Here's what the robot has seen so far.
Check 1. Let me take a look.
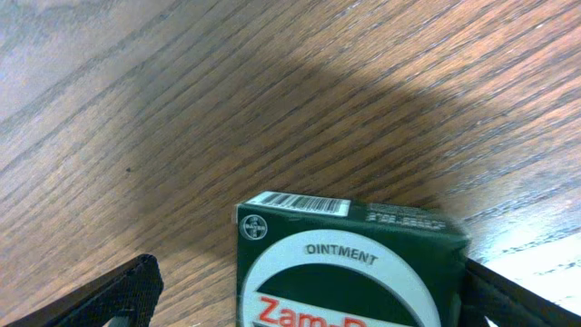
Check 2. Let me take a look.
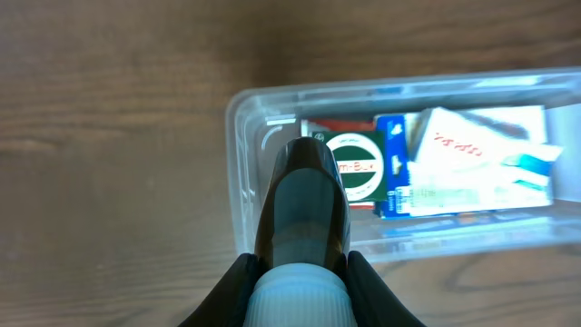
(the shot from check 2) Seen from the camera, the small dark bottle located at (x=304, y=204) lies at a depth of 3.9 inches.
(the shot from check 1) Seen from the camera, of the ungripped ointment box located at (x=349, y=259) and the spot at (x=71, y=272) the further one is the spot at (x=71, y=272).
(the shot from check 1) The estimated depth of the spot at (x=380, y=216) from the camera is 3.3 inches.
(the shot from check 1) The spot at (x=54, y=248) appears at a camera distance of 5.8 inches.
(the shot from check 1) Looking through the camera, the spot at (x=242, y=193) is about 4.5 inches away.
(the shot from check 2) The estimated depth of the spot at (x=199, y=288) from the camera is 12.1 inches.
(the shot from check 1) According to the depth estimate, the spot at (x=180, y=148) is 4.7 inches from the camera.
